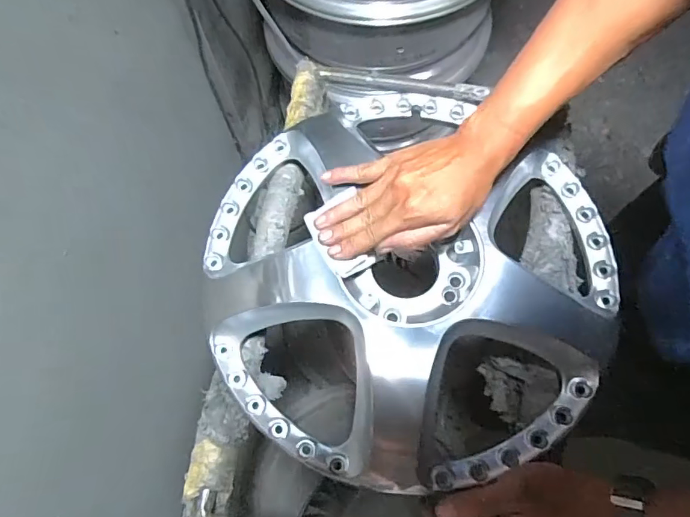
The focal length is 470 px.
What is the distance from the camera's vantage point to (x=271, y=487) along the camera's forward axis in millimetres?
798

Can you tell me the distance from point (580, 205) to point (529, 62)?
18.7cm

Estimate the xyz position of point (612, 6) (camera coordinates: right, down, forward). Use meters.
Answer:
(0.190, -0.179, 0.332)

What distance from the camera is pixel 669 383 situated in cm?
48.3

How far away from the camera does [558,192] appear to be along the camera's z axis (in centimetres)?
50.8

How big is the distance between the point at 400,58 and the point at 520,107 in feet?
1.633

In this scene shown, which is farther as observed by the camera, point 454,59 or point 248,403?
point 454,59

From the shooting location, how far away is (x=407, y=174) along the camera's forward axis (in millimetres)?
410

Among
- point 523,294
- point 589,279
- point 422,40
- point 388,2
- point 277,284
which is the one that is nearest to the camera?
point 523,294

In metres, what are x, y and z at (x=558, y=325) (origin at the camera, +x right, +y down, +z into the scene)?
(0.196, 0.061, 0.429)

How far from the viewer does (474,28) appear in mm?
866

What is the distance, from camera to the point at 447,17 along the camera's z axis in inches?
29.61

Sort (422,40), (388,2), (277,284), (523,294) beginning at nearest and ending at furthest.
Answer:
(523,294) < (277,284) < (388,2) < (422,40)

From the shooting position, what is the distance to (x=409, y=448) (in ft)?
1.572

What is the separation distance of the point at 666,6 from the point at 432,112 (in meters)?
0.254

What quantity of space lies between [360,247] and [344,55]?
51.1 centimetres

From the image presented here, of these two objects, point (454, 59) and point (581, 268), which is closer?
point (581, 268)

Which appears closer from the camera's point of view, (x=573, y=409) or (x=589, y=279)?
(x=573, y=409)

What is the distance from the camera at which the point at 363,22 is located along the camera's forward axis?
732mm

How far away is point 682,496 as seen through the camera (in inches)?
13.37

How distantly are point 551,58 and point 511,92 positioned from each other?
0.127ft

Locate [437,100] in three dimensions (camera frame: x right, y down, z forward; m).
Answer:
(0.107, -0.184, 0.546)

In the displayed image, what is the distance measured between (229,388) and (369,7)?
1.938ft
